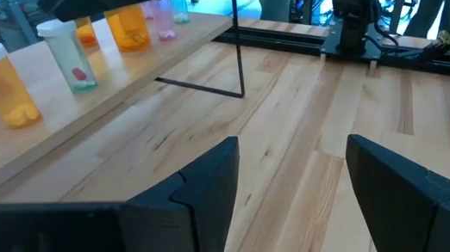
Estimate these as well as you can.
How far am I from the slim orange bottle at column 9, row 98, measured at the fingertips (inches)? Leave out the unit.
8.8
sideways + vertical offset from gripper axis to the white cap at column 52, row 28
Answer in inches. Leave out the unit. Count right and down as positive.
-7.2, -1.3
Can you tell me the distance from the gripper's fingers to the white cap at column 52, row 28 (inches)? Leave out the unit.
9.0
